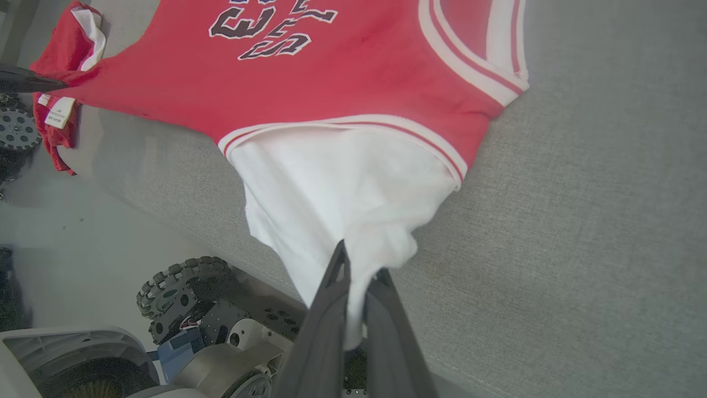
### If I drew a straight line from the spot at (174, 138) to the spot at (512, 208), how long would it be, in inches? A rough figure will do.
13 inches

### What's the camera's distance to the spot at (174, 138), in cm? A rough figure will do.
31 centimeters

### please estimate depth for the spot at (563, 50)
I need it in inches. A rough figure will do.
7 inches

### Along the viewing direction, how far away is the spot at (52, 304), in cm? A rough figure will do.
108 centimeters

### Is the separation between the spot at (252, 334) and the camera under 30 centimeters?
Nope

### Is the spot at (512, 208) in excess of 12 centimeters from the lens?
Yep

